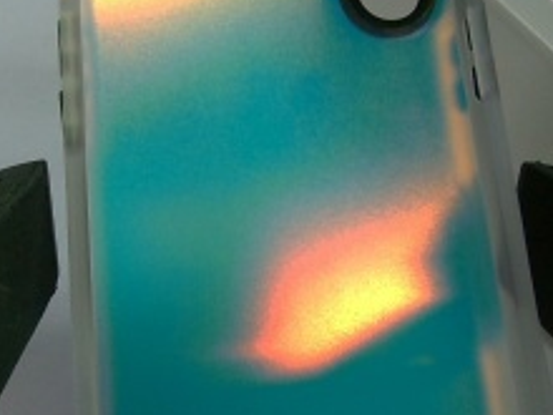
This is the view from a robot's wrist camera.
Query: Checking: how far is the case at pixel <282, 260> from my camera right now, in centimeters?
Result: Approx. 8.3 cm
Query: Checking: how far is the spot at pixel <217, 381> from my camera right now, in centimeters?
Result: Approx. 7.9 cm
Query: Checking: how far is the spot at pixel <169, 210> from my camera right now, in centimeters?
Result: Approx. 8.4 cm
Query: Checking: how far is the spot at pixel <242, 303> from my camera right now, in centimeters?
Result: Approx. 8.2 cm
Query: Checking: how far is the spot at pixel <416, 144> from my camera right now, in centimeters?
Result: Approx. 8.8 cm
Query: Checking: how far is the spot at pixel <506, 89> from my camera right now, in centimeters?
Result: Approx. 26.7 cm
